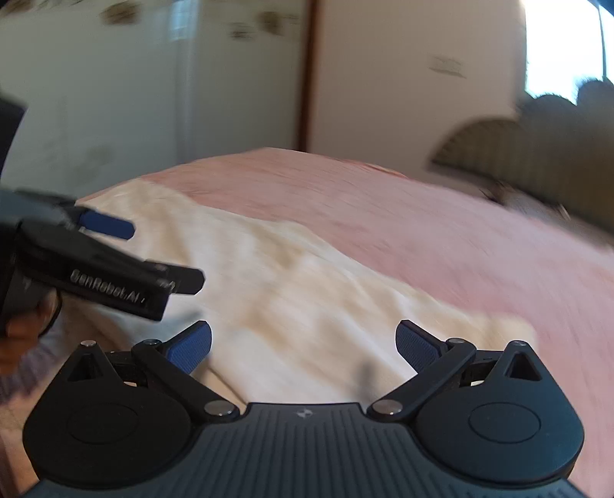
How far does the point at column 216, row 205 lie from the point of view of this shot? 437mm
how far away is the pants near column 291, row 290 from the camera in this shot 274mm
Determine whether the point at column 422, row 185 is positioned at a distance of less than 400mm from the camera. No
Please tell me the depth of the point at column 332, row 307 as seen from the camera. 261mm
